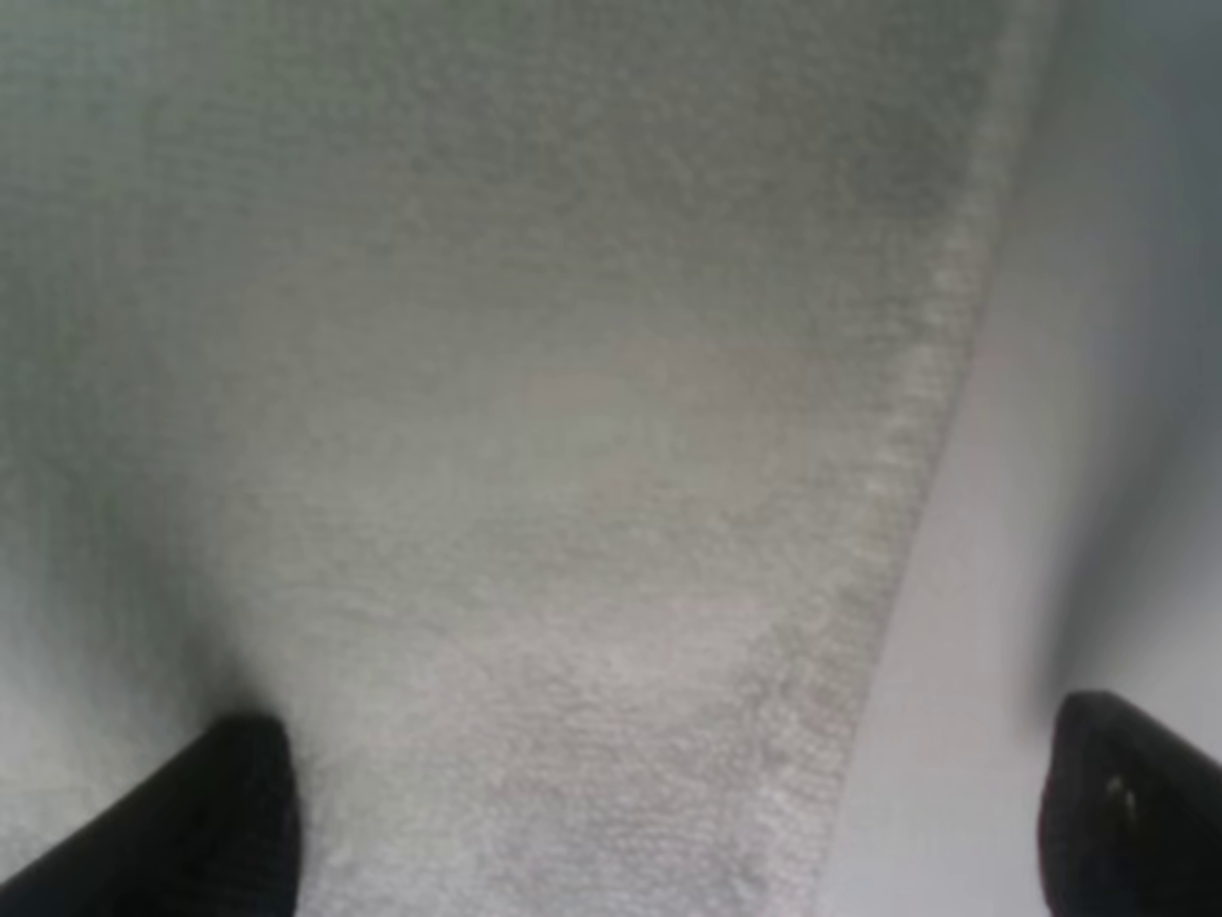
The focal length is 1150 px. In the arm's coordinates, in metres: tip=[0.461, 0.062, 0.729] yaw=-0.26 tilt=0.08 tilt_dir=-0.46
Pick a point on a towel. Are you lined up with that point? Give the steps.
Towel: at (497, 442)
Where the gripper would land: (653, 747)
Offset right in the image ≈ -0.015 m
Offset up in the image ≈ 0.037 m
Image right, in the arm's axes = (cos(yaw), sin(yaw)) = (cos(-0.26), sin(-0.26)) = (0.966, -0.257)
Image up, in the arm's axes = (-sin(yaw), cos(yaw)) = (0.257, 0.966)
Move = offset right × image right + offset up × image up = -0.015 × (0.966, -0.257) + 0.037 × (0.257, 0.966) = (-0.005, 0.040) m
New position = tip + move = (0.461, 0.062) + (-0.005, 0.040) = (0.456, 0.102) m
Length of the move = √((-0.005)² + 0.040²) = 0.040 m
Lined up (within 0.02 m)? 0.040 ≥ 0.02, so no
